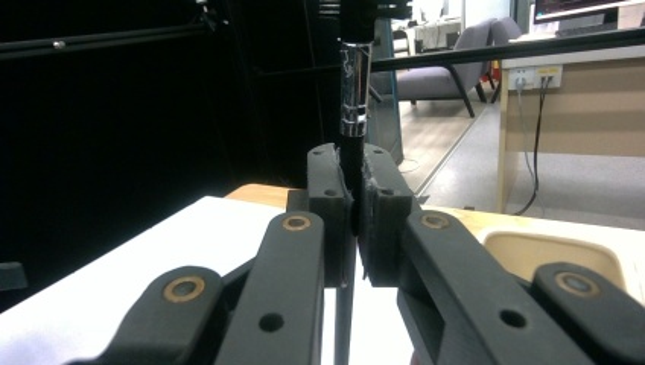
Q1. Straight-line distance, the surface at (572, 53) to the surface at (180, 163)? In millimeters, please.
A1. 1511

Q2. Less than 2000 millimeters from the camera: is that where the surface at (180, 163) is? True or false?
A2. True.

Q3. What's the distance from my viewpoint to the surface at (422, 84)? In millimeters, please.
A3. 3163

Q4. How big is the depth gap between the surface at (60, 99) and the surface at (429, 318)? In millimeters, please.
A4. 909

Q5. farther from camera: the surface at (225, 300) or the surface at (327, 212)?
A5. surface at (327, 212)

Q6. Distance from the surface at (327, 212) to the surface at (60, 99)? In millimeters, please.
A6. 1219

